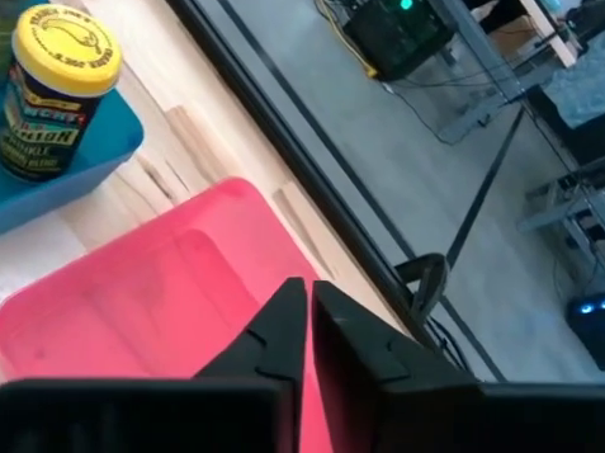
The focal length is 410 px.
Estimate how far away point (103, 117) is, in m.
0.274
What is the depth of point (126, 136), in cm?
27.2
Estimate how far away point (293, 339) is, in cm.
7.1
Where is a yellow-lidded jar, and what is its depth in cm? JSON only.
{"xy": [64, 72], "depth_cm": 19.5}
